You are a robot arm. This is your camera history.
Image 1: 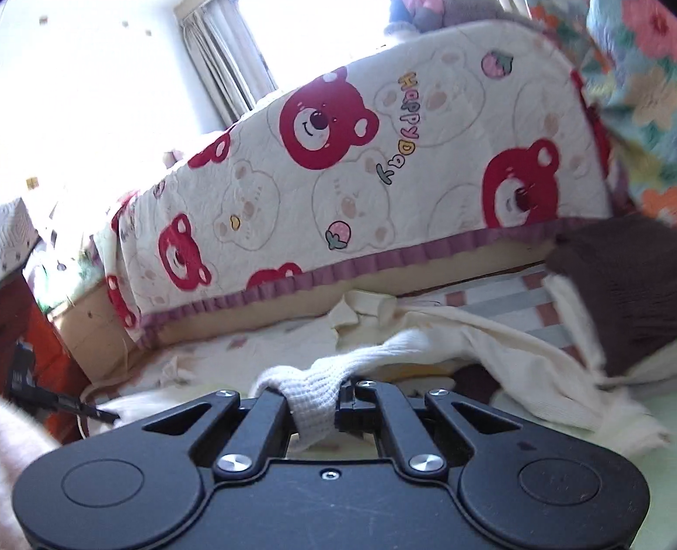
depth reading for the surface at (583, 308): 14.9in.
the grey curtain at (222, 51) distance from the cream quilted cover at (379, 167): 102.4in.
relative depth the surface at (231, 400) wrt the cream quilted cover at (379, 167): -24.5in.
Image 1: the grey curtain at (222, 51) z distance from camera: 88.3in.
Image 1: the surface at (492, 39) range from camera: 20.6in.
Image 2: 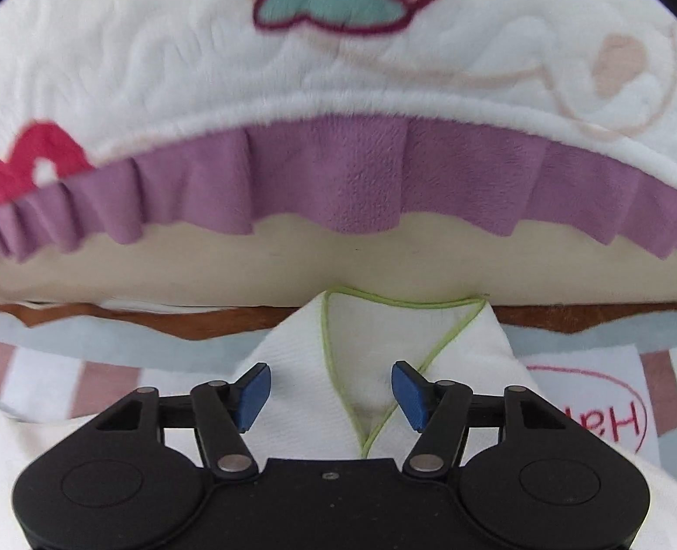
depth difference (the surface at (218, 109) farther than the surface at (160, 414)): 1.7in.
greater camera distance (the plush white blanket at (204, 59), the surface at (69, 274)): The surface at (69, 274).
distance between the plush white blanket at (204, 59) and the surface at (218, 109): 0.9in.
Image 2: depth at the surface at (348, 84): 4.3in.
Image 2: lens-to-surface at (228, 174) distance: 5.2in.
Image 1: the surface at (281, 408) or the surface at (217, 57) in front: The surface at (281, 408).
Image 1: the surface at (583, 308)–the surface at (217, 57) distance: 122.5in.
